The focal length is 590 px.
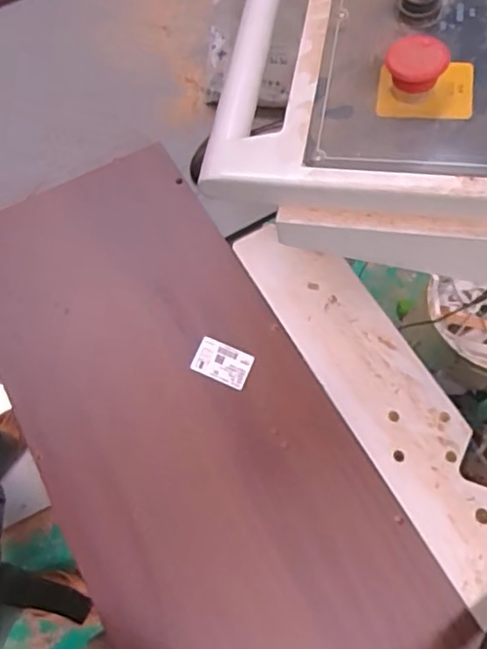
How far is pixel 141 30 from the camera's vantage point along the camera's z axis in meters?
0.857

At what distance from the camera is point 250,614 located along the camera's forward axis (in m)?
0.576

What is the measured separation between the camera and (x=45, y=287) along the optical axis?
2.197 ft

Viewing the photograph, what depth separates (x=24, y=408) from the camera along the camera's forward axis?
0.619 metres

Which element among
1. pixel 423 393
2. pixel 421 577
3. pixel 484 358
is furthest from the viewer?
pixel 484 358

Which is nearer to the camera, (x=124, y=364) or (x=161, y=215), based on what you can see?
(x=124, y=364)

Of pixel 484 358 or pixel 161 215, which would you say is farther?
pixel 484 358

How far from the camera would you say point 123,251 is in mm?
687

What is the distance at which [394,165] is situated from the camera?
1.238 feet

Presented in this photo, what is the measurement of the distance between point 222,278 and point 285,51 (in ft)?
1.062

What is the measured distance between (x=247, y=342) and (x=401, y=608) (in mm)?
287

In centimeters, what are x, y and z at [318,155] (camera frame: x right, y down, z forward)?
(4.9, -11.3, 38.8)

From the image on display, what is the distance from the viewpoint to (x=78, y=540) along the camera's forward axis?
0.590m

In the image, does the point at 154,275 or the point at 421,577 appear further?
the point at 154,275

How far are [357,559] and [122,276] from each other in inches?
14.91

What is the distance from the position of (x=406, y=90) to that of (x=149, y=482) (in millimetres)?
437

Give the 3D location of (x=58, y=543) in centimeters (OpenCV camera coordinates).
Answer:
(-44.0, 50.8, 142.1)

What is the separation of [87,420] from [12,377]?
97 mm

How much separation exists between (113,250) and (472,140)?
43.2 centimetres

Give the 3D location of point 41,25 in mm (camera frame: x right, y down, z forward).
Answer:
(-310, -458, 849)

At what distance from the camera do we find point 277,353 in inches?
25.89

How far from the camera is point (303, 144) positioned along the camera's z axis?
397 mm

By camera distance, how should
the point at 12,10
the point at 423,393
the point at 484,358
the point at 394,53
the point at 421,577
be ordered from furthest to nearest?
the point at 484,358, the point at 12,10, the point at 423,393, the point at 421,577, the point at 394,53
